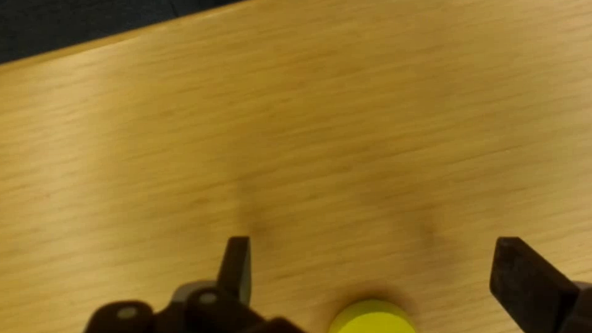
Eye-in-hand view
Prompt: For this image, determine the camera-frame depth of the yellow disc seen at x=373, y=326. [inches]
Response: 6.8

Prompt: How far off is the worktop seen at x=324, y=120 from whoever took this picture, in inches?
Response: 6.6

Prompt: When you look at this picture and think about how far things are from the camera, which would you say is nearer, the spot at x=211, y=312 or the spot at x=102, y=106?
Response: spot at x=211, y=312

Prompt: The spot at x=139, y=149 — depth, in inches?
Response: 6.4

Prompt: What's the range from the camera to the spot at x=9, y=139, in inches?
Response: 6.3

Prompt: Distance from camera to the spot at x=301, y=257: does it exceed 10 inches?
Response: nope

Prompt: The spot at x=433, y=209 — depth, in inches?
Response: 7.0

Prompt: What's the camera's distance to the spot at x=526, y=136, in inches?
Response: 6.8

